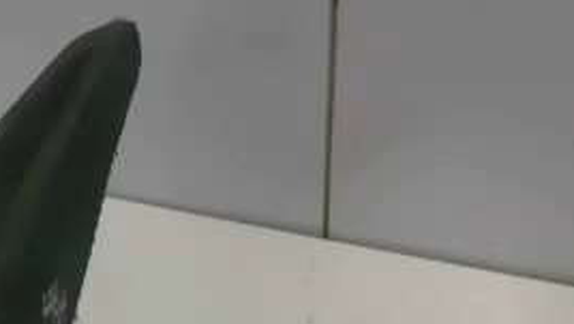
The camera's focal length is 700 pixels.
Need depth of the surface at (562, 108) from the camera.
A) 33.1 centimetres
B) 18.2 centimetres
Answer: A) 33.1 centimetres
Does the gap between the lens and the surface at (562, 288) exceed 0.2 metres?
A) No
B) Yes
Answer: B) Yes
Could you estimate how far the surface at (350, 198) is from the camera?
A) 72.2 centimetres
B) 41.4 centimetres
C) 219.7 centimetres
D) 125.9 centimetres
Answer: B) 41.4 centimetres
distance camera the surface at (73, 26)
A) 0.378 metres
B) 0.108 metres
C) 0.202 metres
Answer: A) 0.378 metres
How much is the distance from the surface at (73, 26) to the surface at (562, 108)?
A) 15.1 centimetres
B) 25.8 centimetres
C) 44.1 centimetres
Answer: B) 25.8 centimetres
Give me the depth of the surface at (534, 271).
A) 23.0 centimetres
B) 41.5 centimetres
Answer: B) 41.5 centimetres
